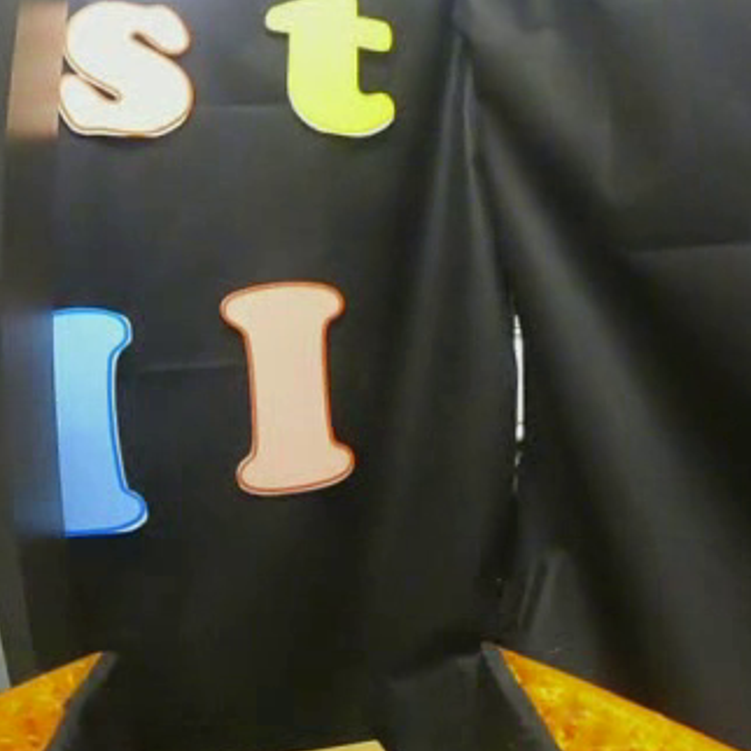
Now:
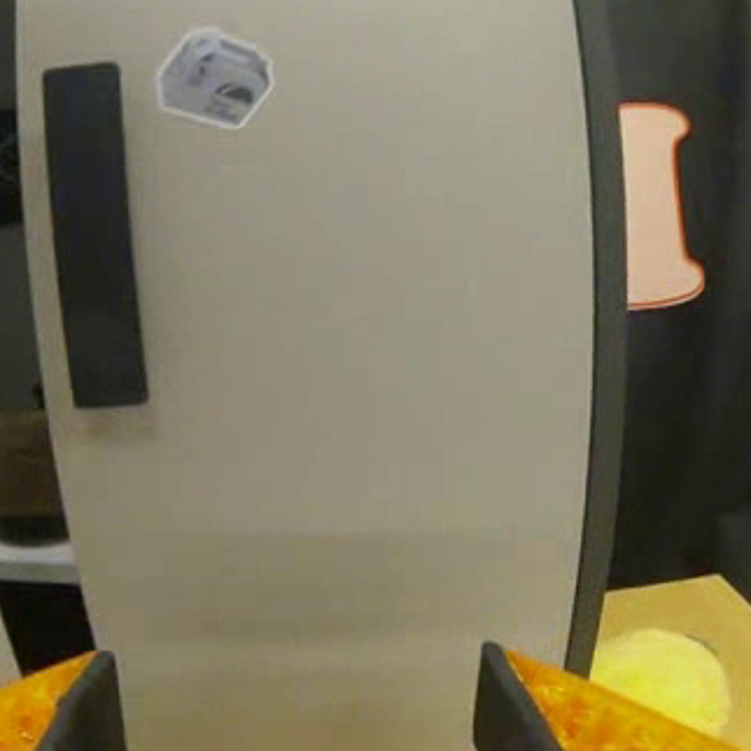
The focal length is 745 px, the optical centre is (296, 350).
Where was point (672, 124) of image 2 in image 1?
[325, 303]
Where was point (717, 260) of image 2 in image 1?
[375, 439]
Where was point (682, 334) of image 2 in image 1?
[330, 512]
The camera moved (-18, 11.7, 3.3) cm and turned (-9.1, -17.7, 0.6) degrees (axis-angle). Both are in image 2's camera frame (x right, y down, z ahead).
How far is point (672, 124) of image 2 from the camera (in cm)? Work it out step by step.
Match in image 1: (325, 303)
Lens distortion: too large to triangulate
Estimated depth ~ 88.8 cm
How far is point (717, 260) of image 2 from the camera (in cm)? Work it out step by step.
Match in image 1: (375, 439)
Lens distortion: too large to triangulate
Estimated depth ~ 92.1 cm
